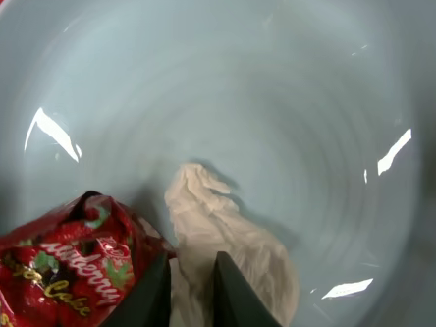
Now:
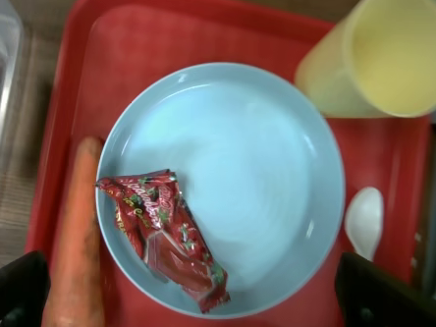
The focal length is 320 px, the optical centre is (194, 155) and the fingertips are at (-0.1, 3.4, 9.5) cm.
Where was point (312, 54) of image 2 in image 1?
out of view
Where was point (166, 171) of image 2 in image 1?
[93, 200]
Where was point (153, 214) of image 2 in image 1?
[98, 277]
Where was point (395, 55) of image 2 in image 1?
out of view
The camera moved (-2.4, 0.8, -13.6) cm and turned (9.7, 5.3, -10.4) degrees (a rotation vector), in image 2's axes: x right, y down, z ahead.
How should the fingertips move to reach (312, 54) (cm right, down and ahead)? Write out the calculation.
Match in image 1: out of view, so can't triangulate
Depth by eye ≈ 23.2 cm
Right of the camera = (x − centre x) × depth ÷ focal length = (312 − 194) × 23.2 ÷ 320 = 8.6 cm
Down from the camera = (y − centre y) × depth ÷ focal length = (54 − 155) × 23.2 ÷ 320 = -7.3 cm
From the fingertips = (right, down, depth) − fingertips = (8.6, -7.3, 23.2) − (-0.1, 3.4, 9.5) = (8.7, -10.7, 13.7) cm
Between the fingers? no
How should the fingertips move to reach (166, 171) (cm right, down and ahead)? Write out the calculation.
Match in image 1: (93, 200)
Lens distortion: small
Without the rotation = (93, 200) rotated by (-9.7, -5.3, 10.4) degrees = (43, 236)
Parallax in x = 43 − 166 = -123 px
Pixels from centre = 43 − 194 = -151 px
Depth = (focal length × move right − pixels from centre × move ahead) ÷ parallax = (320 × (-2.4) − (-151) × (-13.6)) ÷ (-123) = (-768 − 2053.6) ÷ (-123) = -2821.6 ÷ (-123) = 22.9 cm
Right of the camera = (x − centre x) × depth ÷ focal length = (166 − 194) × 22.9 ÷ 320 = -2.0 cm
Down from the camera = (y − centre y) × depth ÷ focal length = (171 − 155) × 22.9 ÷ 320 = 1.1 cm
From the fingertips = (right, down, depth) − fingertips = (-2.0, 1.1, 22.9) − (-0.1, 3.4, 9.5) = (-1.9, -2.3, 13.4) cm
Between the fingers? no
